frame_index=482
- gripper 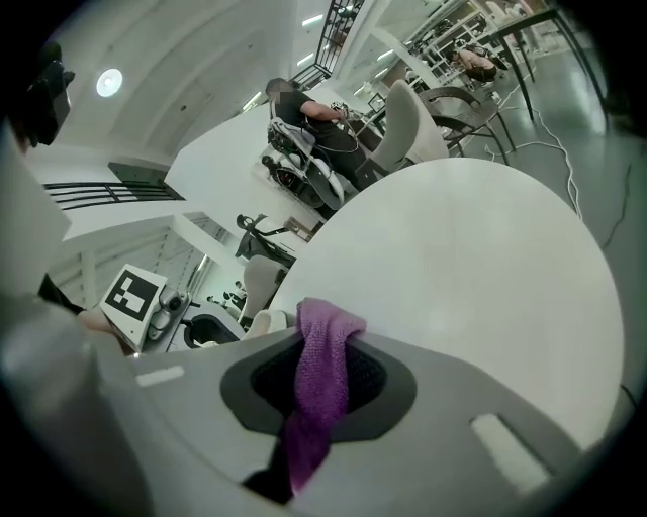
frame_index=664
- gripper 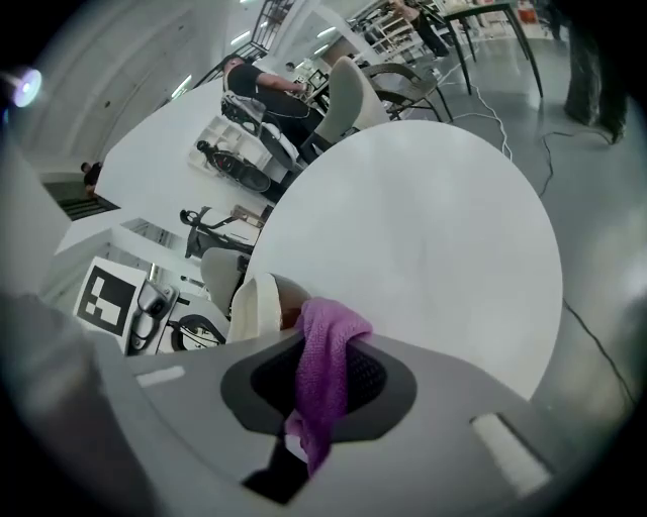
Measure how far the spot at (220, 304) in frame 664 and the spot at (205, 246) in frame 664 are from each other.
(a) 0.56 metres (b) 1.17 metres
(b)
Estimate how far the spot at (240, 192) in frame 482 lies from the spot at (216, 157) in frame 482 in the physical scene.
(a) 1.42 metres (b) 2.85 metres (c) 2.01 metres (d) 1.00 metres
(d)
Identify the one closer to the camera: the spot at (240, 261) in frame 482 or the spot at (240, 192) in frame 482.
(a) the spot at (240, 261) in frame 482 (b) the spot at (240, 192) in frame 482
(a)
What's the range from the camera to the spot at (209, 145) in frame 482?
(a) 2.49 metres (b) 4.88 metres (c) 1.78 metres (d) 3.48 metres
(a)
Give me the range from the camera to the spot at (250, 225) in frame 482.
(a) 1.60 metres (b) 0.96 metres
(a)
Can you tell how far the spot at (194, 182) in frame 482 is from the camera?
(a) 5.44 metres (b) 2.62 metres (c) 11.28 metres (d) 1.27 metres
(b)
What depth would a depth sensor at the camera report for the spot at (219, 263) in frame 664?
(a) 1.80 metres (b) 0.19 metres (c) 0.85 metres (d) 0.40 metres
(c)
